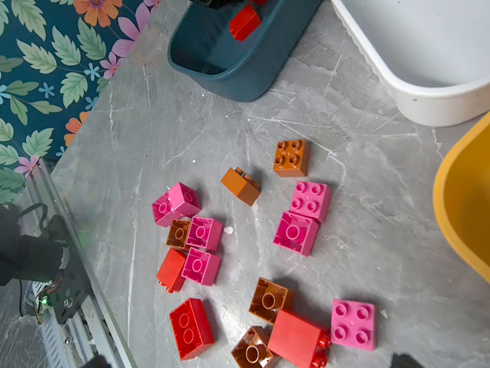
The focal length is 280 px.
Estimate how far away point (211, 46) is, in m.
0.43
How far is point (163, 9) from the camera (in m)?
0.59
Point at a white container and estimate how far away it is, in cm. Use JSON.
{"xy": [452, 30], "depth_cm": 26.3}
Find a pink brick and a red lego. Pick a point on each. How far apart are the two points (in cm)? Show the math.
Pink brick: pixel (352, 315), depth ~ 22.1 cm
Red lego: pixel (190, 322), depth ~ 29.5 cm
Offset across the image ~ 14.4 cm
Depth offset = 29.5 - 22.1 = 7.4 cm
Straight-line distance = sqrt(offset across the image**2 + depth offset**2) = sqrt(14.4**2 + 7.4**2) = 16.2 cm
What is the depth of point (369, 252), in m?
0.25
